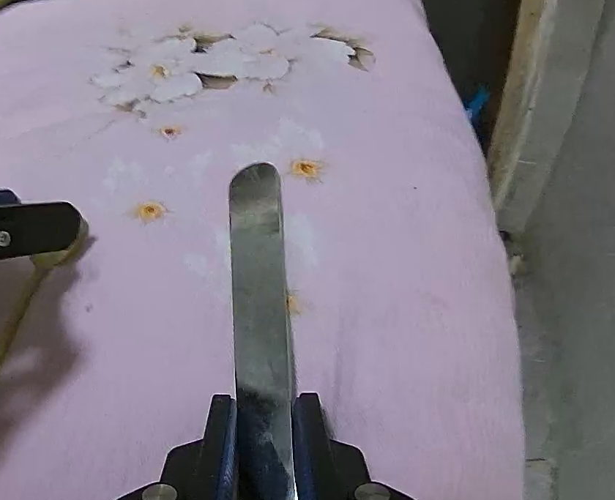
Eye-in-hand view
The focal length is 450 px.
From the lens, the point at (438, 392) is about 12.4 centimeters away.
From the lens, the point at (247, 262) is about 15.4 centimeters away.
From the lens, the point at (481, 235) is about 16.9 centimeters away.
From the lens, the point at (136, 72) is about 27.3 centimeters away.
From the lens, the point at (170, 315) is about 14.2 centimeters away.
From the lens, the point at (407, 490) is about 10.5 centimeters away.
